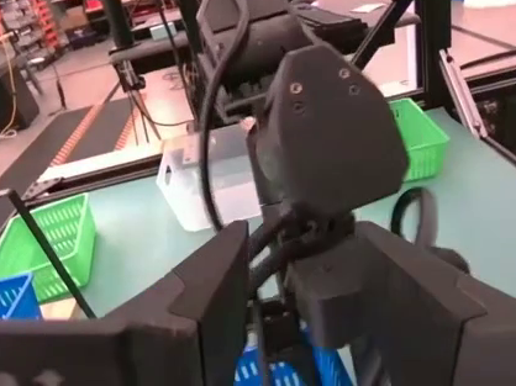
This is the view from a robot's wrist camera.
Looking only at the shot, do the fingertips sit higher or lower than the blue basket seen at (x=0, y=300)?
In the shot, the fingertips appear higher than the blue basket seen at (x=0, y=300).
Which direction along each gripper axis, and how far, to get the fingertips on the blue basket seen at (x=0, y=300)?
It's 10.2 inches left, 7.4 inches down and 8.2 inches forward in the gripper's frame.
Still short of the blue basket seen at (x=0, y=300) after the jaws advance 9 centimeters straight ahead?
Yes
